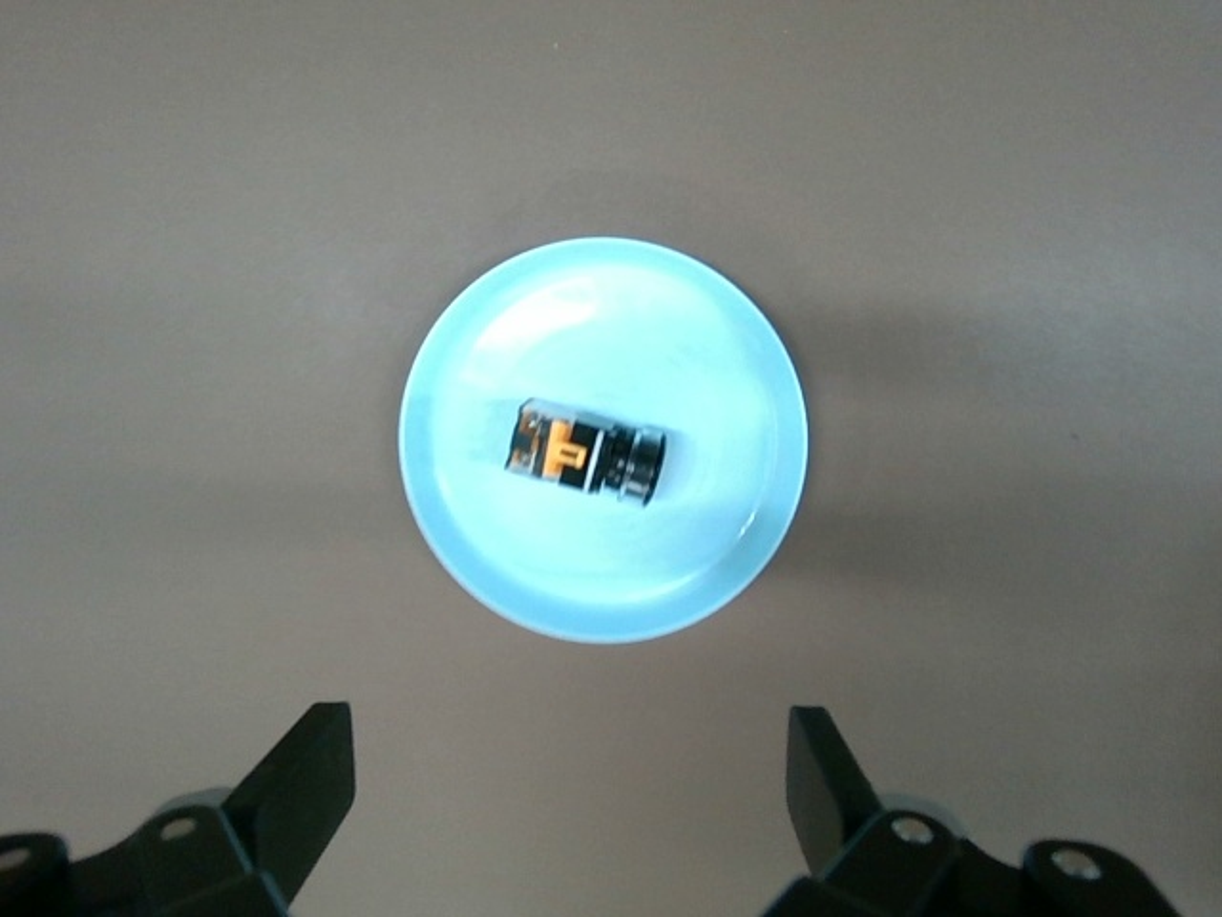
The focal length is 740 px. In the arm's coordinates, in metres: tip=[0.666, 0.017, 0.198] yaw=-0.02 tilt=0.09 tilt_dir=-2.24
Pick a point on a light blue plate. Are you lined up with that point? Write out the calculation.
Light blue plate: at (621, 329)
Where the gripper would land: (617, 533)
Offset right in the image ≈ 0.004 m
Offset up in the image ≈ 0.096 m
Image right, in the arm's axes = (cos(yaw), sin(yaw)) = (cos(-0.02), sin(-0.02)) = (1.000, -0.020)
Image up, in the arm's axes = (-sin(yaw), cos(yaw)) = (0.020, 1.000)
Move = offset right · image right + offset up · image up = 0.004 · (1.000, -0.020) + 0.096 · (0.020, 1.000) = (0.006, 0.096) m
Goal = tip + move = (0.666, 0.017) + (0.006, 0.096) = (0.672, 0.113) m
Distance to move = √(0.006² + 0.096²) = 0.096 m
Lined up (within 0.02 m)? 0.096 ≥ 0.02, so no
